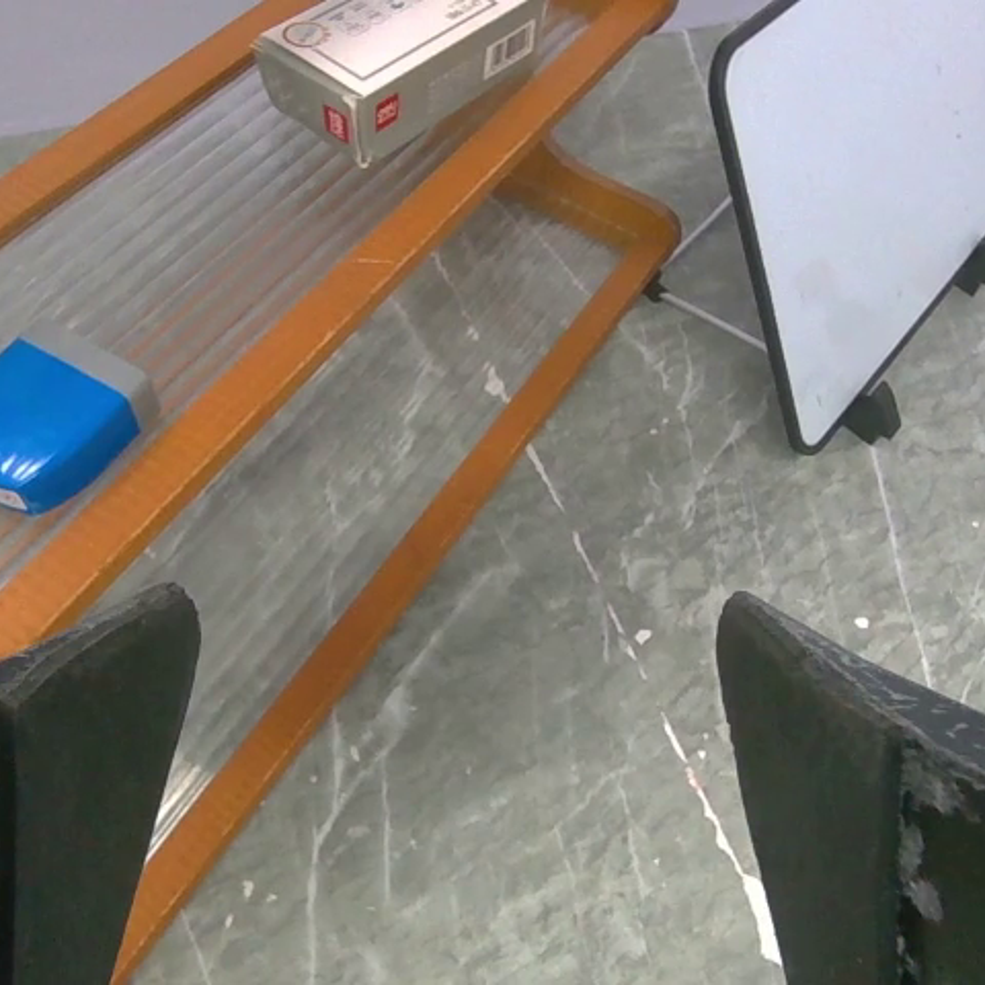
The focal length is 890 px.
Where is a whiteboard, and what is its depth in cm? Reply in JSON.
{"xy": [873, 187], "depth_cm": 44.3}
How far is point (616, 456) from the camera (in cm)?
47.7
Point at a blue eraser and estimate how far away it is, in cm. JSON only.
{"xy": [40, 419], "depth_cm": 25.2}
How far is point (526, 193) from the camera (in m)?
0.559
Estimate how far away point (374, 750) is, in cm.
38.5
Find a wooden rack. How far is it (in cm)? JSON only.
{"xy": [300, 345], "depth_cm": 29.3}
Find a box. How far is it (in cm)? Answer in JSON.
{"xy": [399, 60], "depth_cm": 33.2}
